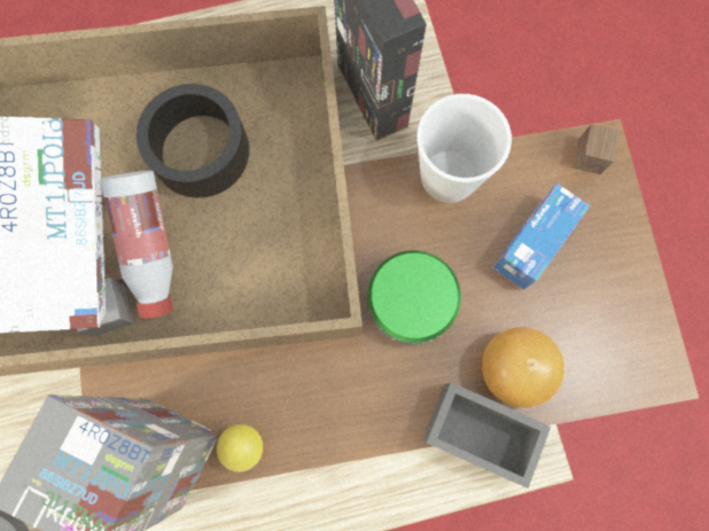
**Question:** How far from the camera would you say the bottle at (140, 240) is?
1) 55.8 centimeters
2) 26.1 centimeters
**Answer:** 1)

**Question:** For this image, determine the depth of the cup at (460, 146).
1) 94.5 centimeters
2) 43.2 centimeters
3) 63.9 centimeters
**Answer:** 3)

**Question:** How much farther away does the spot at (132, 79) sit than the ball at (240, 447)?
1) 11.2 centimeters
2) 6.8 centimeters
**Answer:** 1)

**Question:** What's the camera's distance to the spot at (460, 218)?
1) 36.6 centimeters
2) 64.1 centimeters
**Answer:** 2)

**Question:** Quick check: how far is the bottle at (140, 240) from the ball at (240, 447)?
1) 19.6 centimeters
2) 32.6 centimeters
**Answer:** 1)

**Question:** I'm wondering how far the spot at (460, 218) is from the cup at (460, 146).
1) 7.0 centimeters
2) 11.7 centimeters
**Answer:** 1)

